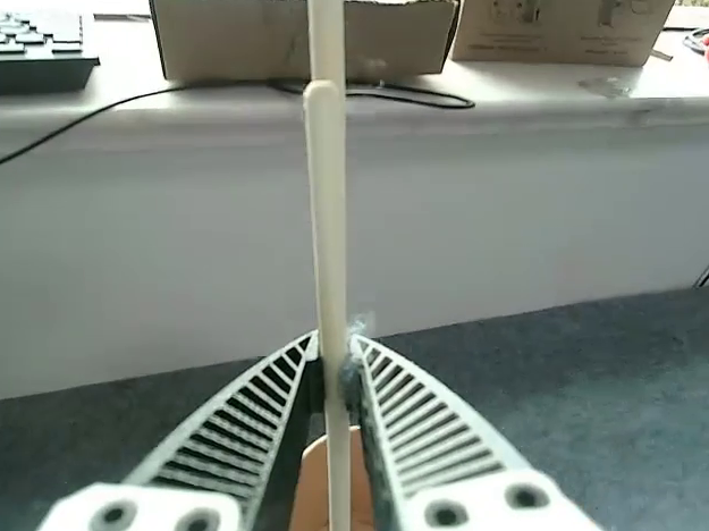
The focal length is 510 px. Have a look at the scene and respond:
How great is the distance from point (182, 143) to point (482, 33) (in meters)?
0.230

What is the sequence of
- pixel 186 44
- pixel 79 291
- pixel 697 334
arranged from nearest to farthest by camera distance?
pixel 186 44, pixel 79 291, pixel 697 334

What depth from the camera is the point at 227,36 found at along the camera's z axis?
0.947ft

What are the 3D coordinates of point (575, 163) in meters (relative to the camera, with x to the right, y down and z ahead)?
(0.187, -0.086, 0.435)

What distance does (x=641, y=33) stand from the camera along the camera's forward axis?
403mm

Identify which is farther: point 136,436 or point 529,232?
point 529,232

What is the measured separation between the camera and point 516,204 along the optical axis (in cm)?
44.9

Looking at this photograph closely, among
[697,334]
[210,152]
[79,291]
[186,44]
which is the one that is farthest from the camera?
[697,334]

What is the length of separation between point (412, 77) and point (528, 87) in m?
0.087

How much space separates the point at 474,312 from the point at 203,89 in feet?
1.160

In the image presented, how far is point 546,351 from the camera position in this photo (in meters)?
0.525

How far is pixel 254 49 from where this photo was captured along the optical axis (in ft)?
0.974

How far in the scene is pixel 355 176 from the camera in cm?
38.1

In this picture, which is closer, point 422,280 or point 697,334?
point 422,280

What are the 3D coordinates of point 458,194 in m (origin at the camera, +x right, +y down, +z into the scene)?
(0.086, -0.058, 0.422)

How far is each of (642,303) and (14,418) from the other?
63.9 cm

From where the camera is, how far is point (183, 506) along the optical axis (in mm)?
73

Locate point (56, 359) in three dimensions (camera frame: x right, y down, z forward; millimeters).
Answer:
(-242, 76, 418)

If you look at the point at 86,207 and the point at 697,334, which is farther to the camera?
the point at 697,334

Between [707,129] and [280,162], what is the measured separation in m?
0.379

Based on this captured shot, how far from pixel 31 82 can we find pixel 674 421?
0.559 meters

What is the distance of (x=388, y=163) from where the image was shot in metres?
0.381

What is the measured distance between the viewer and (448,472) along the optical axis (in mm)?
84
